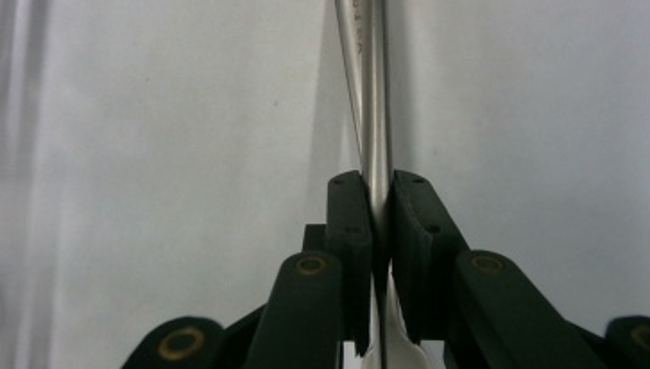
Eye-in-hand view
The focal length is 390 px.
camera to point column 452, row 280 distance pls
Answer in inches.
approximately 2.9 inches
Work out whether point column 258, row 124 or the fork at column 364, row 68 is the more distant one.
point column 258, row 124
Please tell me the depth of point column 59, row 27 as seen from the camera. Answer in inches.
approximately 5.6 inches
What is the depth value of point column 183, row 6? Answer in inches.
approximately 5.4 inches
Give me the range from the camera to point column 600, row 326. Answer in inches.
approximately 4.7 inches
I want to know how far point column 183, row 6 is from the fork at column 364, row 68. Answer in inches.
approximately 2.9 inches
